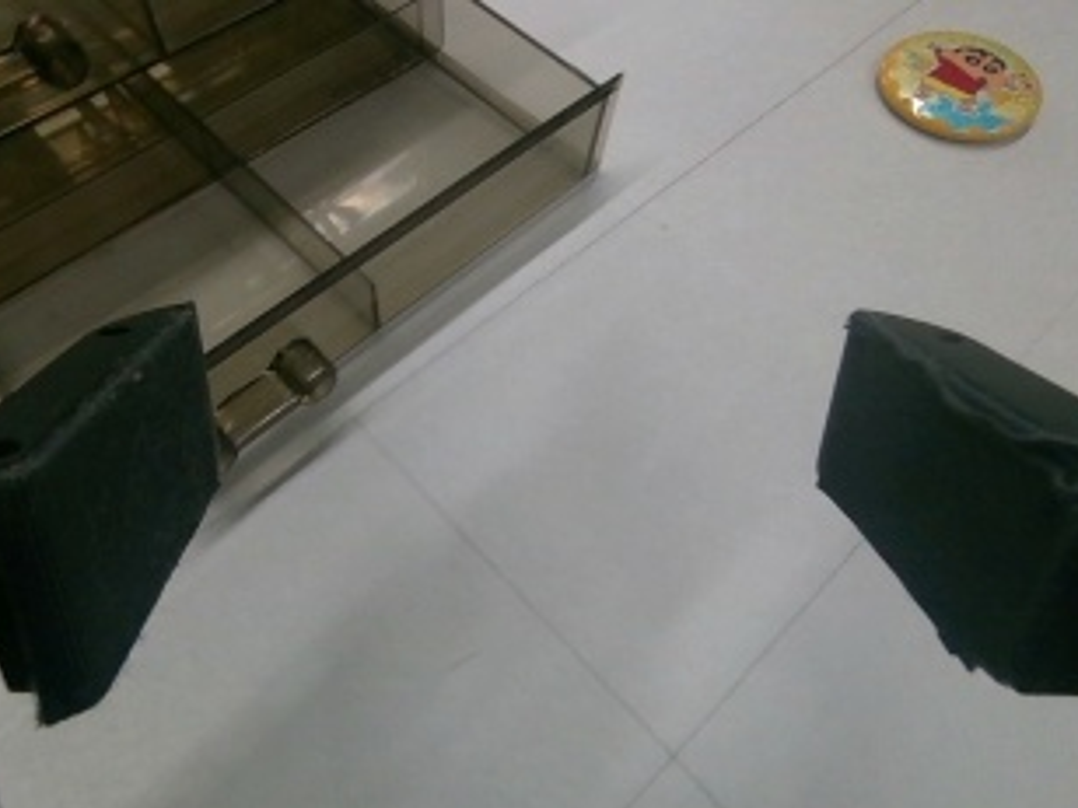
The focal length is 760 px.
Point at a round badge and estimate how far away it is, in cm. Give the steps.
Location: (957, 82)
Edge pixels: (880, 87), (1041, 87)
Span in the image = 1041 - 880 = 161 px
True span ≈ 4.5 cm
Distance from the camera = focal length * true span / span in the image = 760 * 4.5 / 161 = 21.2 cm
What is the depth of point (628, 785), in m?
0.134
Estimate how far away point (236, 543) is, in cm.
15.4
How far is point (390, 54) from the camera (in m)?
0.223
